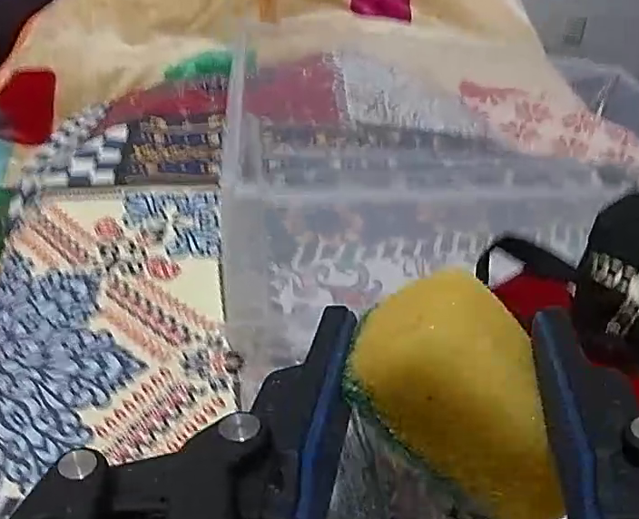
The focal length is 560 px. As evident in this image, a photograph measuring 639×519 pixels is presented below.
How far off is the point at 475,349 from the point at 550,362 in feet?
0.046

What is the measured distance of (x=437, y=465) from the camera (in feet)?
0.331

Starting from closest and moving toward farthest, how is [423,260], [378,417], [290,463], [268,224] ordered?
[290,463], [378,417], [268,224], [423,260]

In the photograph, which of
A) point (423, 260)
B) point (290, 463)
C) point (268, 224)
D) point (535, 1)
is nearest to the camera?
point (290, 463)

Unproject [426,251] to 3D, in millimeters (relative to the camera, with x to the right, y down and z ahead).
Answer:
(38, -3, 195)

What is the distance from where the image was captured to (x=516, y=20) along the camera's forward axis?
0.710 m

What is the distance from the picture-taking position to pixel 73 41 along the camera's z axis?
0.571 m

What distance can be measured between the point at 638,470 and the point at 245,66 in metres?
0.220

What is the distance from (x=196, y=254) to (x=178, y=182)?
0.191ft

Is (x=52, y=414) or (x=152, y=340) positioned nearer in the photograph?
(x=52, y=414)

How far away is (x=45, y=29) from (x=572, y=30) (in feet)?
5.263

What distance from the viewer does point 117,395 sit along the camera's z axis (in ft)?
0.632

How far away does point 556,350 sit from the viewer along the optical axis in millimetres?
92

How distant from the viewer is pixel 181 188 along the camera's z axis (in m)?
0.291

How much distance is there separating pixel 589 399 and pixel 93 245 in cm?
22.9

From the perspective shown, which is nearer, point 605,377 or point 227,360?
point 605,377

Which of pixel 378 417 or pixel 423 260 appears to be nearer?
pixel 378 417

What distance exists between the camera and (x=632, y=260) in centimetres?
15.4

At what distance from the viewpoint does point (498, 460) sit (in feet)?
0.312

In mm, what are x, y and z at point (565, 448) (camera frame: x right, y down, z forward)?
(36, 30, 77)

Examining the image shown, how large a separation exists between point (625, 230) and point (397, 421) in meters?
0.115

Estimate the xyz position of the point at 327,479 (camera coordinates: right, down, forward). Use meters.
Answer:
(0.000, 0.034, 0.083)

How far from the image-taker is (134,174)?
296 millimetres
